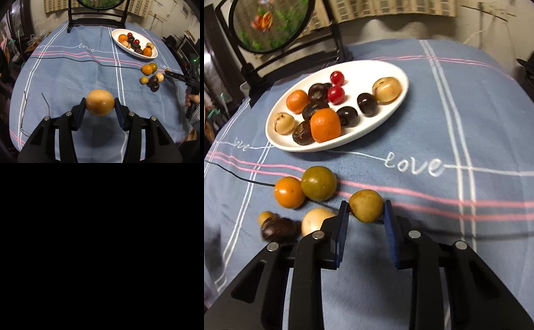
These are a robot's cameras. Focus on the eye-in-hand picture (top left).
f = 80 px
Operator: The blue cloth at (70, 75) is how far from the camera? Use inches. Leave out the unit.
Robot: 8
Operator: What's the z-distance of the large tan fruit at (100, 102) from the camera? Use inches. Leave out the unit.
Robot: 4
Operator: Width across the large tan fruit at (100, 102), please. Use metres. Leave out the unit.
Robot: 0.04
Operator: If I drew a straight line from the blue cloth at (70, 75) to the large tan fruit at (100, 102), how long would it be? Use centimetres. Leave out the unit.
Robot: 14
